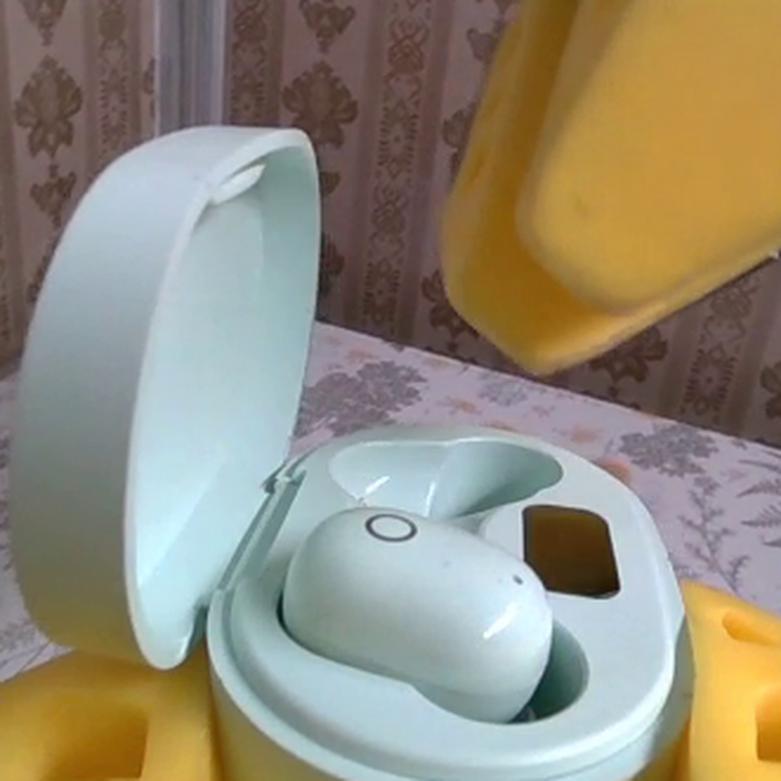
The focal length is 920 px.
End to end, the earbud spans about 20 mm.
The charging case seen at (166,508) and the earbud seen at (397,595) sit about 24 mm from each other.
